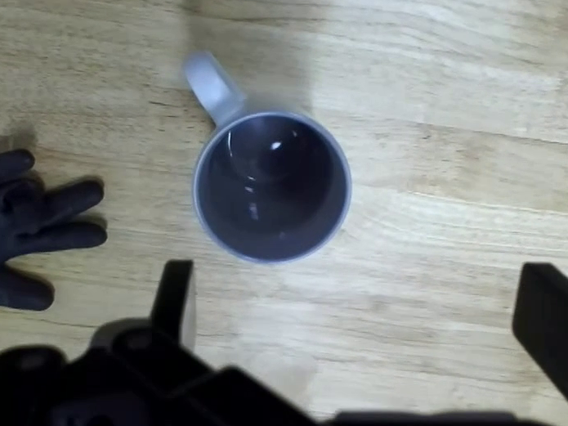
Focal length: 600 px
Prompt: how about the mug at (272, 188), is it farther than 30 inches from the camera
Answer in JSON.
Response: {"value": false}

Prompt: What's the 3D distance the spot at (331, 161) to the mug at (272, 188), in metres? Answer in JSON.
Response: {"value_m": 0.082}

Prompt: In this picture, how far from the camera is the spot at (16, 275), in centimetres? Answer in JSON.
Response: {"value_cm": 45.2}

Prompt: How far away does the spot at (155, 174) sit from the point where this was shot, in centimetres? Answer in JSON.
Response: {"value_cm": 43.7}

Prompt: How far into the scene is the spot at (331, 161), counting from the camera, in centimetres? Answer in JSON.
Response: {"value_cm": 34.3}

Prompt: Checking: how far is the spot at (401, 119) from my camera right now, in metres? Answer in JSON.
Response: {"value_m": 0.434}

